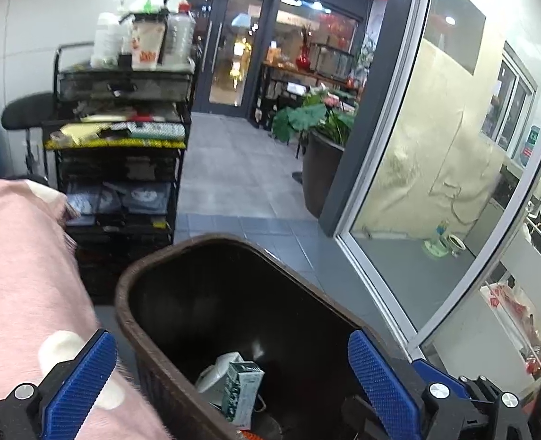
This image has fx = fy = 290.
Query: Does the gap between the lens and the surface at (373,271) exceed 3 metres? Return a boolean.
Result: False
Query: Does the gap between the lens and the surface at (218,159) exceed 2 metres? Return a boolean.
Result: True
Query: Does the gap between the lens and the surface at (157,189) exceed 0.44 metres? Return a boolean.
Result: True
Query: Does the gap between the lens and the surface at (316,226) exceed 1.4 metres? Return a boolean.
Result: True
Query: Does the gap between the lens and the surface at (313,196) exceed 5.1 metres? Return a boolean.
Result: False
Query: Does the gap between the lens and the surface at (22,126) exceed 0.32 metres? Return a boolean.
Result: True
